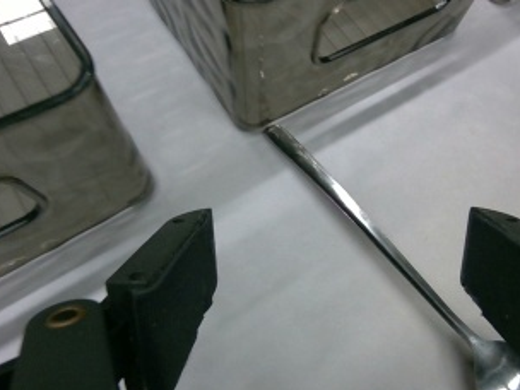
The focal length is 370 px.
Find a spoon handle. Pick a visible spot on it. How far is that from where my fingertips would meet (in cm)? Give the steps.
Where the fingertips would meet: at (342, 230), depth: about 11.4 cm
Spoon handle: at (289, 146), depth: about 18.0 cm
Ahead = object depth - fingertip depth = 18.0 - 11.4 = 6.6 cm
Right of the fingertips: about -2.0 cm
Down from the fingertips: about -3.6 cm
Distance = sqrt(ahead^2 + right^2 + down^2) = sqrt(6.6^2 + (-2.0)^2 + (-3.6)^2) = 7.8 cm
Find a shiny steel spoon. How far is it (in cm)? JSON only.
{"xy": [512, 389], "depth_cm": 15.0}
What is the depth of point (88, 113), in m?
0.102
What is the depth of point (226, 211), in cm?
16.7
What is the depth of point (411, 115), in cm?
19.8
